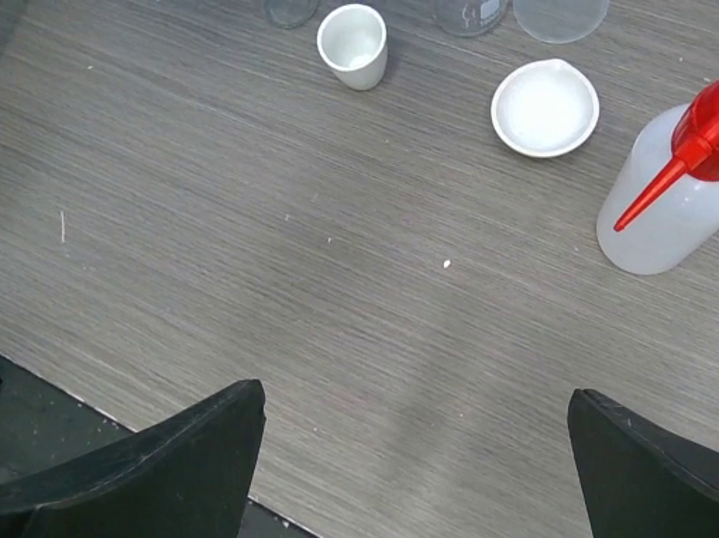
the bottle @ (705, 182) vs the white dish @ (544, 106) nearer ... bottle
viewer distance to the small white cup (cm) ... 35.9
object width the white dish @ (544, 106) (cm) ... 6.5
